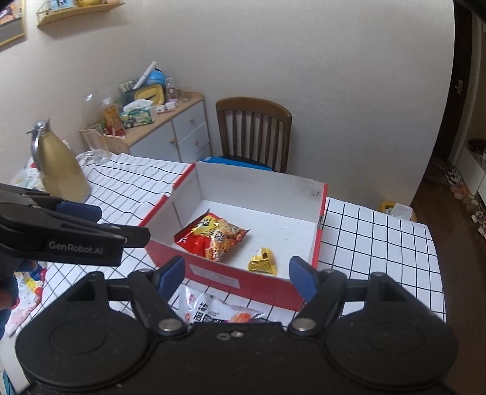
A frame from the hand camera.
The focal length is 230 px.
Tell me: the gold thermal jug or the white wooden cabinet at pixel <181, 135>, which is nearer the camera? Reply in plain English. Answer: The gold thermal jug, I think.
